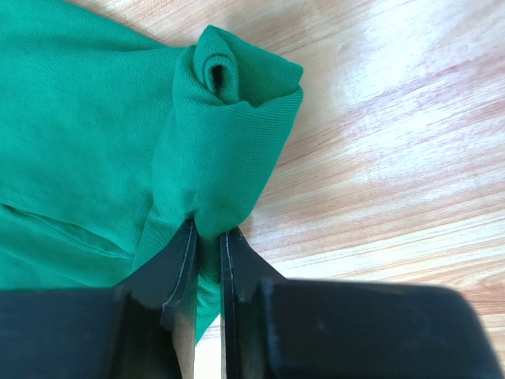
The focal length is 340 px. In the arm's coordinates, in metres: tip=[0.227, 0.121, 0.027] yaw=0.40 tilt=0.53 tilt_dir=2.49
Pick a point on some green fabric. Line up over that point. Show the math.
Green fabric: at (72, 135)
Going straight down, the gripper lands at: (214, 214)
Error right in the image ≈ -0.069 m
Error up in the image ≈ 0.035 m
Image right, in the arm's axes = (cos(yaw), sin(yaw)) = (cos(0.40), sin(0.40)) = (0.921, 0.389)
Image up, in the arm's axes = (-sin(yaw), cos(yaw)) = (-0.389, 0.921)
Move = error right × image right + error up × image up = -0.069 × (0.921, 0.389) + 0.035 × (-0.389, 0.921) = (-0.077, 0.005) m
New position = tip + move = (0.227, 0.121) + (-0.077, 0.005) = (0.150, 0.126) m
Distance to move = √((-0.077)² + 0.005²) = 0.077 m
Lined up before moving (within 0.02 m)? 0.077 ≥ 0.02, so no
